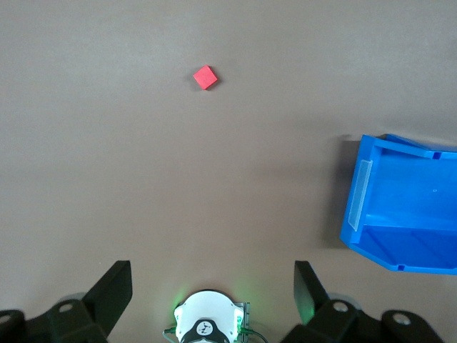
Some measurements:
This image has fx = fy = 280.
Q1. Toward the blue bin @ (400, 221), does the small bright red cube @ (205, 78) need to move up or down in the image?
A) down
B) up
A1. A) down

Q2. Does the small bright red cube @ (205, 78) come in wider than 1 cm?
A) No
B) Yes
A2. B) Yes

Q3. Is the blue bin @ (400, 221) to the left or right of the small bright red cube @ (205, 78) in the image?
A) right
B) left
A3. A) right

